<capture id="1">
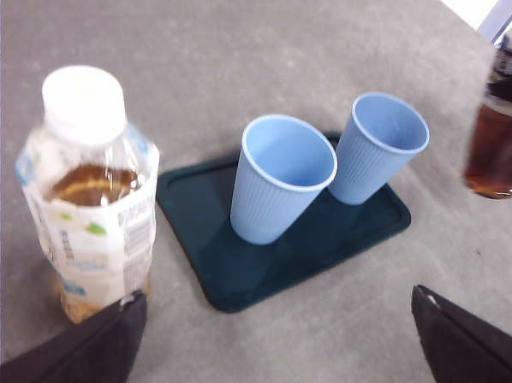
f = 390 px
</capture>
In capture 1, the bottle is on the left.
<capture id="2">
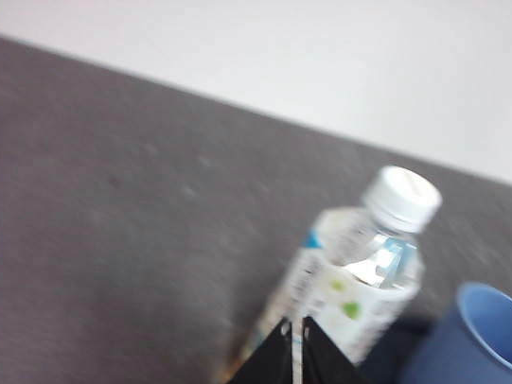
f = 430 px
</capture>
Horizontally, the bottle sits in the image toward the right.
